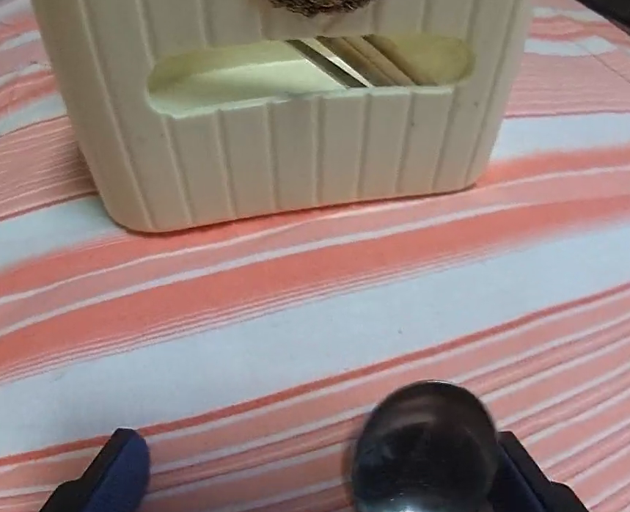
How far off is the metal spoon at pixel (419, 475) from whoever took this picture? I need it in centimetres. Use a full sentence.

The distance from the camera to the metal spoon at pixel (419, 475) is 8.9 cm.

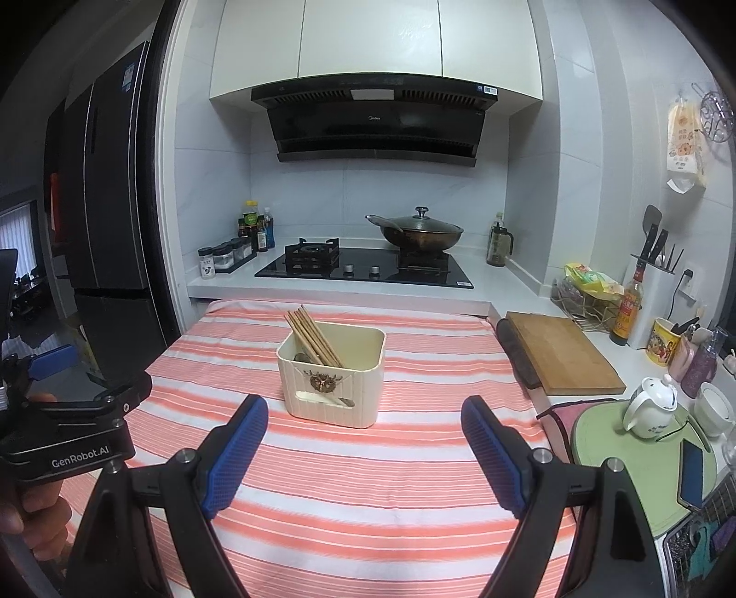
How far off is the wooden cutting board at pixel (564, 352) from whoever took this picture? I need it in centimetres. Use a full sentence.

The distance from the camera to the wooden cutting board at pixel (564, 352) is 50.4 cm.

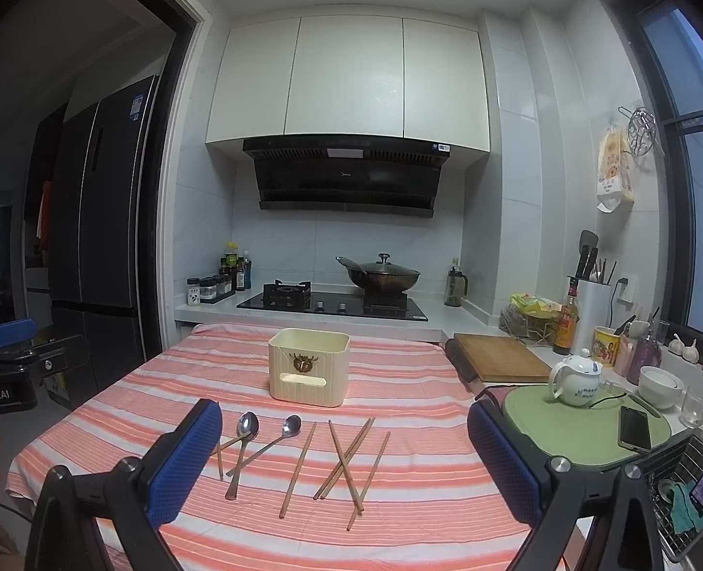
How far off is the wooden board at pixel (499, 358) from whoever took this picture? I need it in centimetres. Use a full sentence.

The distance from the camera to the wooden board at pixel (499, 358) is 69.3 cm.

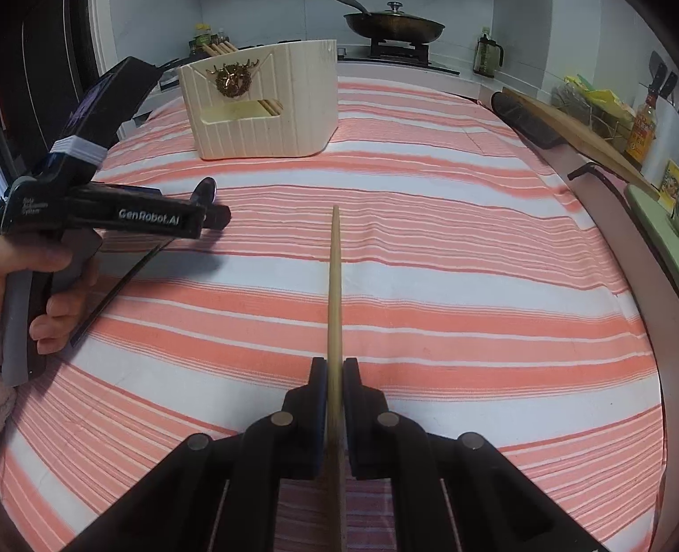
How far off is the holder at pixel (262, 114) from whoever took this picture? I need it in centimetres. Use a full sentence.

The distance from the camera to the holder at pixel (262, 114) is 23.3 cm.

